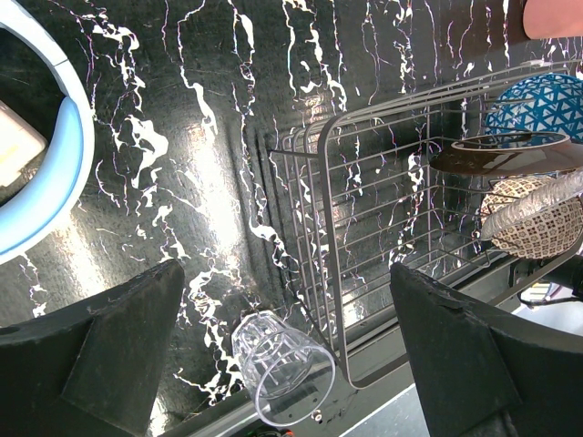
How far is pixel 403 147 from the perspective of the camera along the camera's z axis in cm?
41.0

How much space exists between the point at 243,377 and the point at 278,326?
6.2 cm

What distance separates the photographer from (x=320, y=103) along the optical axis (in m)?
0.363

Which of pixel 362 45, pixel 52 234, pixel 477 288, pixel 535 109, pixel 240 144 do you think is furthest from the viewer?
pixel 477 288

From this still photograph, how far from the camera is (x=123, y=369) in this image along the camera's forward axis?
96 millimetres

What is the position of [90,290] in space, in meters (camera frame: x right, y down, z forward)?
(-0.173, 0.059, 0.300)

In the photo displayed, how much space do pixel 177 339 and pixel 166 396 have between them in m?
0.065

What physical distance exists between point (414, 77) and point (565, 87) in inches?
6.88

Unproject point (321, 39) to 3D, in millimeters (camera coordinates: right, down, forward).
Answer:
(28, -179, 346)

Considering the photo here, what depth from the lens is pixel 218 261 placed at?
13.85 inches

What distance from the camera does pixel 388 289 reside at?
0.485 m

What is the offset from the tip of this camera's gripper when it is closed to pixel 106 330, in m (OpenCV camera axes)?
(-0.044, 0.007, -0.063)

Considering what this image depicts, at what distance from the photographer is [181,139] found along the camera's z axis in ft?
1.006

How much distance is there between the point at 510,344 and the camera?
0.069 m

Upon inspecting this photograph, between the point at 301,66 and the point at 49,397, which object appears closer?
the point at 49,397

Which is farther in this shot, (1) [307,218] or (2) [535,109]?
(2) [535,109]

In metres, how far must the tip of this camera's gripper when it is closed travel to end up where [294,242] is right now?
0.241

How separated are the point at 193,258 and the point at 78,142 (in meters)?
0.144

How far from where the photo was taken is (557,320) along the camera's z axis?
77.3 centimetres

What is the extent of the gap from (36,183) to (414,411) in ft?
2.020

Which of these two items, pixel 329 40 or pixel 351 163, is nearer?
pixel 329 40

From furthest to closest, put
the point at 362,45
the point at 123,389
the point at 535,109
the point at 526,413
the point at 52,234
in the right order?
1. the point at 535,109
2. the point at 362,45
3. the point at 52,234
4. the point at 123,389
5. the point at 526,413

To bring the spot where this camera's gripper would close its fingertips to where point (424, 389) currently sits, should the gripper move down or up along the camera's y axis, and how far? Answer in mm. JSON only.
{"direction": "down", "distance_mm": 34}

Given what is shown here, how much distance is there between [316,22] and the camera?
339mm

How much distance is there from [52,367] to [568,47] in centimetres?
74.2

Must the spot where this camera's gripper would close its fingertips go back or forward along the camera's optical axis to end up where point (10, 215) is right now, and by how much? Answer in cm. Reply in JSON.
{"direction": "forward", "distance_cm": 8.1}

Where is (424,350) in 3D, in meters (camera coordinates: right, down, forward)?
(0.042, 0.041, 0.113)
